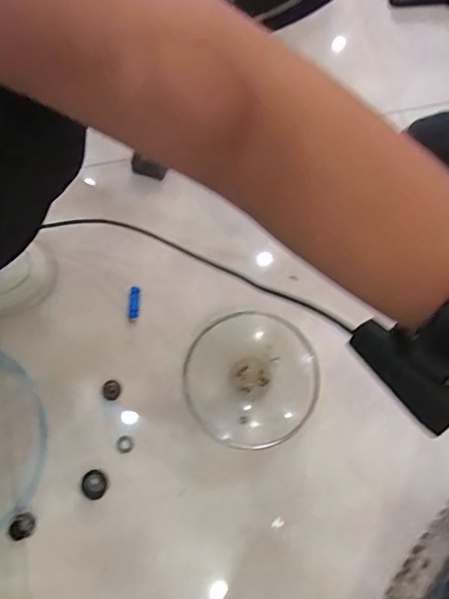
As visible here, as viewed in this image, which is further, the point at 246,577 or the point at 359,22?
the point at 359,22

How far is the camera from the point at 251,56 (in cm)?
19.5

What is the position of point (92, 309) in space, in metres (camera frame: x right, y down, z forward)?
(-0.162, 0.012, 0.581)

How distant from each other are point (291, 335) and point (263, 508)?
0.668 feet

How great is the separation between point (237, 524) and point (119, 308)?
0.288m

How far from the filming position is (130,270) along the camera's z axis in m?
0.584

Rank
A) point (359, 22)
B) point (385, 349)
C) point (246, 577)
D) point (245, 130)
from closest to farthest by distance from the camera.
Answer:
point (245, 130) < point (385, 349) < point (246, 577) < point (359, 22)

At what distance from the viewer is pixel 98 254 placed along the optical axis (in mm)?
590

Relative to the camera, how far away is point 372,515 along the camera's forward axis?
545 mm

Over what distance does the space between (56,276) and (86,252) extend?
0.047 m

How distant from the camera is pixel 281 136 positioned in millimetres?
210

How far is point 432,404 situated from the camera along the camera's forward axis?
0.817 feet

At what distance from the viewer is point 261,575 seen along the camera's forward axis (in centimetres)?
53.0

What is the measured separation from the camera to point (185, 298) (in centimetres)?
57.4

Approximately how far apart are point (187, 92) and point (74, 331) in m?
0.440

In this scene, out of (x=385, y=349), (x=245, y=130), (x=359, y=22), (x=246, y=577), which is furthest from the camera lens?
(x=359, y=22)

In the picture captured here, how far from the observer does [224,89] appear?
0.193 metres

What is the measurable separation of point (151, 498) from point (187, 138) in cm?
44.2

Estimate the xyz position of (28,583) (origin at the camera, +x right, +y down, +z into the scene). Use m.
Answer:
(-0.206, 0.299, 0.510)

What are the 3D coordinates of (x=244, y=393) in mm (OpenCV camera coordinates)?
(24, 109, 548)

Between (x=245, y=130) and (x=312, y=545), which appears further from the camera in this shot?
(x=312, y=545)

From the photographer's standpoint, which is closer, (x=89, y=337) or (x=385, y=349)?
(x=385, y=349)

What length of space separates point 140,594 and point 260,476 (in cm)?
17.3
